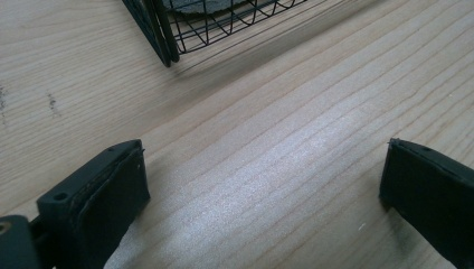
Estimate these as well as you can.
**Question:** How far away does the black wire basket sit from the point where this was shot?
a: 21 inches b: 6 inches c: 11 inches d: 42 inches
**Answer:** b

